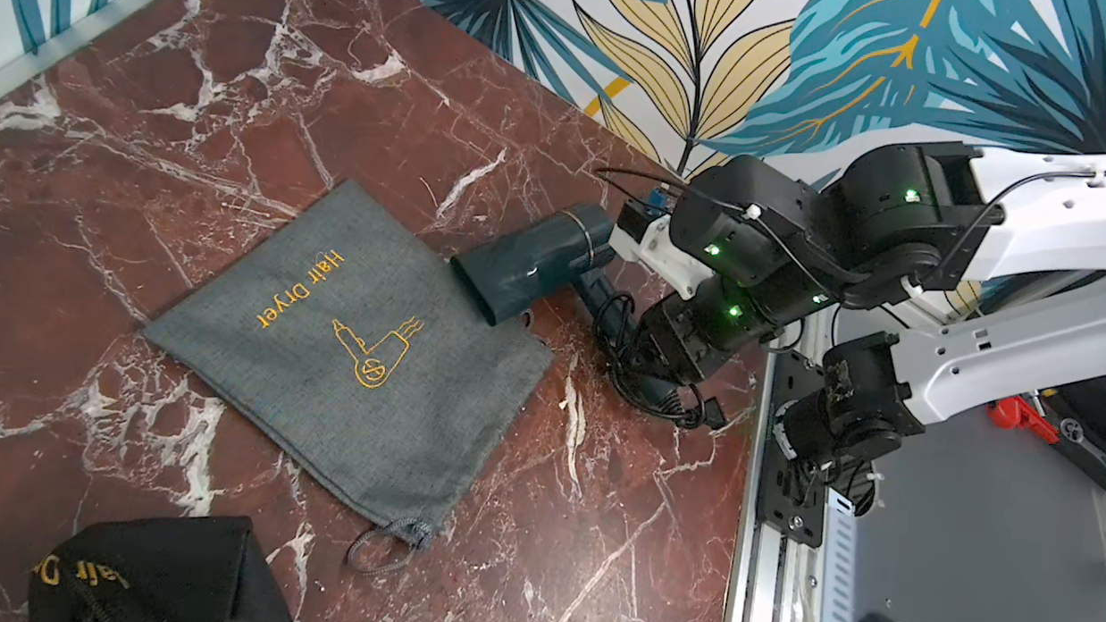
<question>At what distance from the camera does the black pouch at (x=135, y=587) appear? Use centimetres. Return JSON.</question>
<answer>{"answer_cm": 29.5}</answer>
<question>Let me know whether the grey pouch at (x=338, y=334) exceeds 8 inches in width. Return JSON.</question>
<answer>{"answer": true}</answer>
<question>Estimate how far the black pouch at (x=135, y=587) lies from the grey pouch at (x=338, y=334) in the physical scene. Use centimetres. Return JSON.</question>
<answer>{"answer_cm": 22.5}</answer>
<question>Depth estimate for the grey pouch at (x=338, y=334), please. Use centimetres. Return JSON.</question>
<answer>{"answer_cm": 49.1}</answer>
